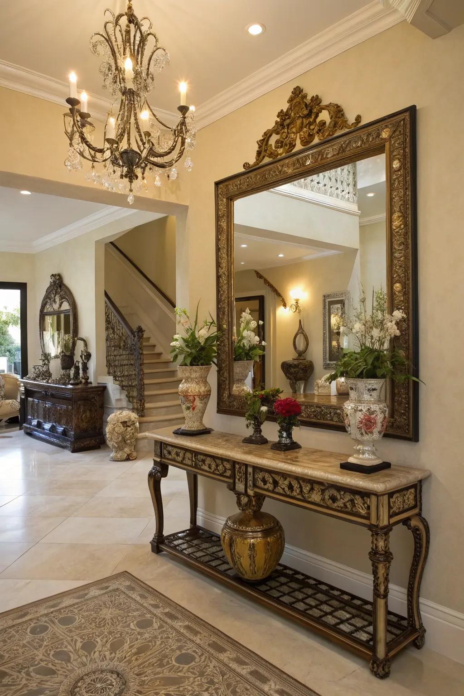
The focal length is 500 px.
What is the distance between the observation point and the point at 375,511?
7.06 feet

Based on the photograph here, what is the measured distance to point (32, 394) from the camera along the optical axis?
26.3 feet

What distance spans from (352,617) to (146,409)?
490 cm

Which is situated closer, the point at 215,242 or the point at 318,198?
the point at 318,198

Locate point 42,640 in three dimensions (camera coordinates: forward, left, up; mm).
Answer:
(2484, 942, -1455)

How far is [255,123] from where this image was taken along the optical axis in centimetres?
334

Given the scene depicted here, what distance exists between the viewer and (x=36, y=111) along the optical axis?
3.33 m

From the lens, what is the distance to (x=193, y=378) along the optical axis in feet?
11.1

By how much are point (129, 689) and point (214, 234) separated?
2.79 meters

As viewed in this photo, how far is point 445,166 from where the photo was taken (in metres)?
2.35

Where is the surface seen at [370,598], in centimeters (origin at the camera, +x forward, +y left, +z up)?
(271, -75, -136)

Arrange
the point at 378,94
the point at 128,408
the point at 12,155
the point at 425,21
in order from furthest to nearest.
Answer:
1. the point at 128,408
2. the point at 12,155
3. the point at 378,94
4. the point at 425,21

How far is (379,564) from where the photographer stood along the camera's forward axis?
2.19 m

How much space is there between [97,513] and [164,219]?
5.79 m

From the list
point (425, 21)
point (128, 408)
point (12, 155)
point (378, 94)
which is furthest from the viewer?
point (128, 408)

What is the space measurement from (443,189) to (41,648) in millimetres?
2921

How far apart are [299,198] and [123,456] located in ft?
14.5

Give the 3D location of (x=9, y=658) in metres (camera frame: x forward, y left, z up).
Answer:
(2.35, 1.04, -1.46)

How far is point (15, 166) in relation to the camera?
322 cm

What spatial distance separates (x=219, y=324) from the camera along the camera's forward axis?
362cm

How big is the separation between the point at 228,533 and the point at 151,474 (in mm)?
855

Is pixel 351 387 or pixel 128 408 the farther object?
pixel 128 408

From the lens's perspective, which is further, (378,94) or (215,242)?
(215,242)
